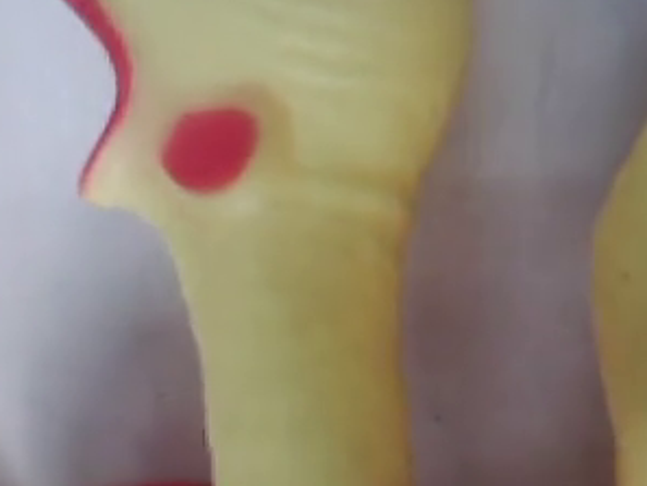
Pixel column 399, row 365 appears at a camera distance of 14 centimeters.
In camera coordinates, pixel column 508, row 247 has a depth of 17 centimeters.
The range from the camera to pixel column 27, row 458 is 22 centimeters.
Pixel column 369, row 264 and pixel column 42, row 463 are 11 centimeters apart.
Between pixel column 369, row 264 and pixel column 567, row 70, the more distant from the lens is pixel column 567, row 70.
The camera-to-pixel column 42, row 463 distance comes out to 22 centimeters.
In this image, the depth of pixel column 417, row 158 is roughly 14 centimeters.
